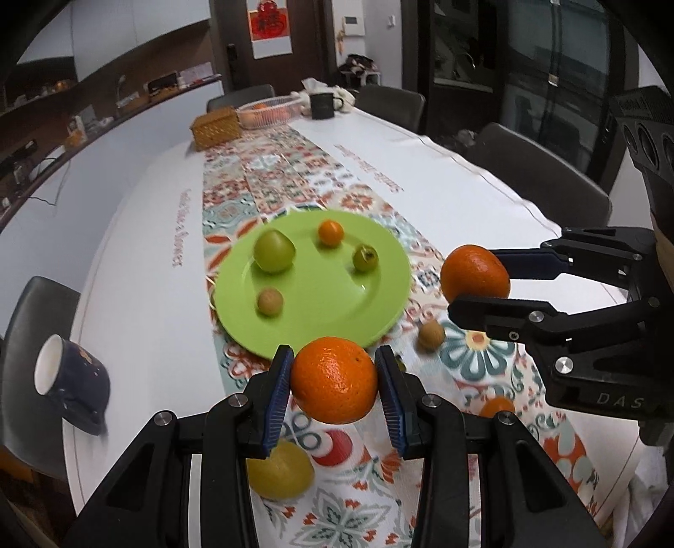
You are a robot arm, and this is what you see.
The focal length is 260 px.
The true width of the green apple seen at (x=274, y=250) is forty-seven millimetres.
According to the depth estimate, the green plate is two hundred seventy-two millimetres from the camera.
